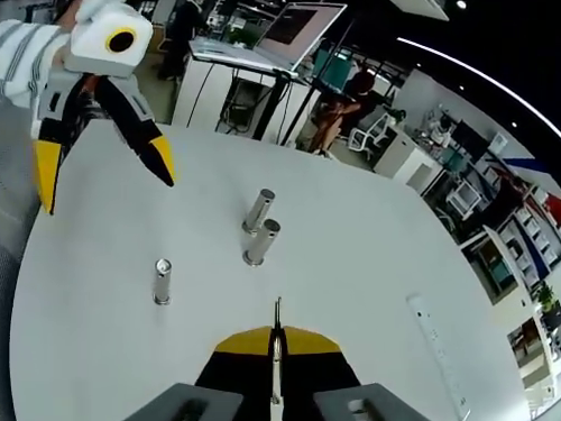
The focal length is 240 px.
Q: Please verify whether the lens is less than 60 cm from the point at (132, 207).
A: yes
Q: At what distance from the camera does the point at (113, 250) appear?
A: 21.0 cm
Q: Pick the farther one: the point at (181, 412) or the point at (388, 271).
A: the point at (388, 271)
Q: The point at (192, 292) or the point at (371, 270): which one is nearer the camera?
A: the point at (192, 292)
